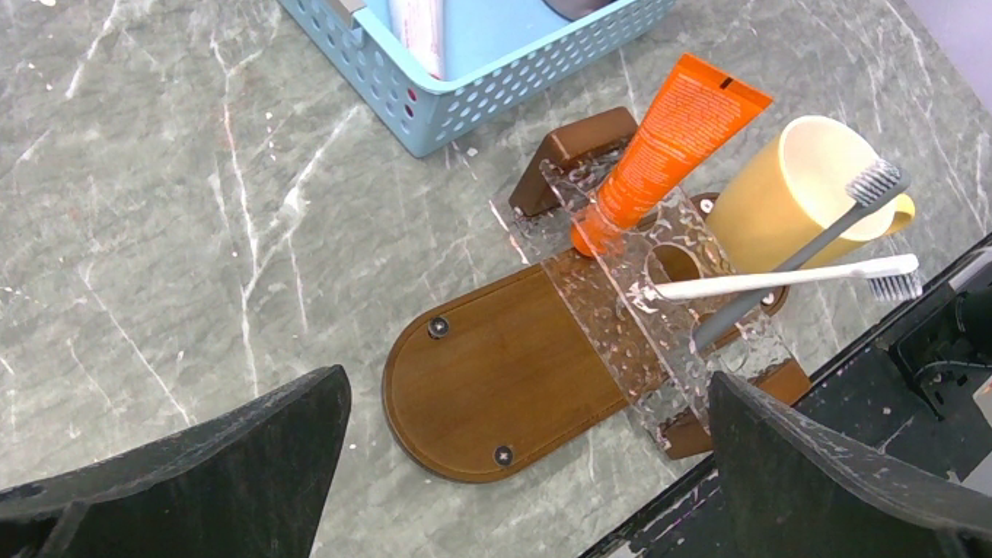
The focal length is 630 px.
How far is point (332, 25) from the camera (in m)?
0.376
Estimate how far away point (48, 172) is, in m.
0.330
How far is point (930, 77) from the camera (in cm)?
67.1
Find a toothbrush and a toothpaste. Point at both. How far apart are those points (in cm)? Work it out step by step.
Toothbrush: pixel (882, 181), depth ≈ 25.1 cm
Toothpaste: pixel (418, 35), depth ≈ 40.8 cm
Difference across the image ≈ 25.4 cm
Depth difference = 40.8 - 25.1 = 15.7 cm
Distance = sqrt(difference across the image^2 + depth difference^2) = sqrt(25.4^2 + 15.7^2) = 29.9 cm
